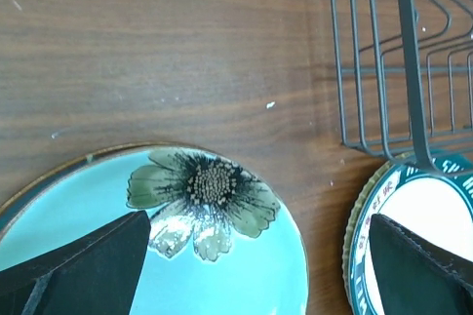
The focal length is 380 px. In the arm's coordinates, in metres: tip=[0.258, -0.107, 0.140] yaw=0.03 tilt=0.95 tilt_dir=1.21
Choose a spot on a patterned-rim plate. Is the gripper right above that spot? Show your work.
Patterned-rim plate: pixel (218, 308)
Spot straight below the gripper: (184, 195)
Error right in the image ≈ 0.026 m
Error up in the image ≈ -0.078 m
Image right, in the arm's axes = (cos(yaw), sin(yaw)) = (cos(0.03), sin(0.03)) = (1.000, 0.030)
Image up, in the arm's axes = (-sin(yaw), cos(yaw)) = (-0.030, 1.000)
Move = error right × image right + error up × image up = 0.026 × (1.000, 0.030) + (-0.078) × (-0.030, 1.000) = (0.028, -0.077) m
Target = tip + move = (0.258, -0.107) + (0.028, -0.077) = (0.286, -0.184) m
Length of the move = √(0.028² + (-0.077)²) = 0.082 m
Lined up (within 0.02 m)? 0.082 ≥ 0.02, so no
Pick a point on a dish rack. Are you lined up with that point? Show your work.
Dish rack: pixel (435, 65)
Spot straight below the gripper: (184, 195)
Error right in the image ≈ 0.270 m
Error up in the image ≈ 0.124 m
Image right, in the arm's axes = (cos(yaw), sin(yaw)) = (cos(0.03), sin(0.03)) = (1.000, 0.030)
Image up, in the arm's axes = (-sin(yaw), cos(yaw)) = (-0.030, 1.000)
Move = error right × image right + error up × image up = 0.270 × (1.000, 0.030) + 0.124 × (-0.030, 1.000) = (0.266, 0.132) m
Target = tip + move = (0.258, -0.107) + (0.266, 0.132) = (0.524, 0.025) m
Length of the move = √(0.266² + 0.132²) = 0.297 m
Lined up (within 0.02 m)? 0.297 ≥ 0.02, so no
